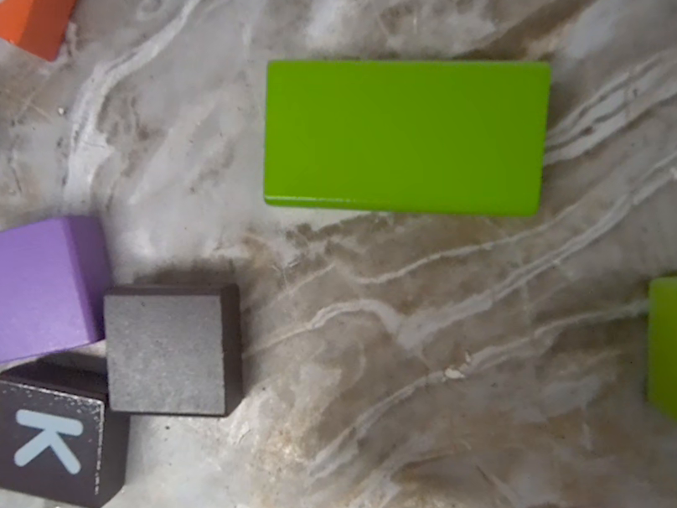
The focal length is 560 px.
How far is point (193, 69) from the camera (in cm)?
13.9
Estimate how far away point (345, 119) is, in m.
0.120
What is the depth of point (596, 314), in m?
0.133
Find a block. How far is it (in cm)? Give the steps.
Pixel: (388, 136)
Edge pixels: (266, 131), (544, 140)
Size in pixels = √((544 - 266)² + (140 - 131)²) = 278 px
True size ≈ 5.8 cm
Distance from the camera = focal length · true size / size in pixels = 560 · 5.8 / 278 = 11.7 cm
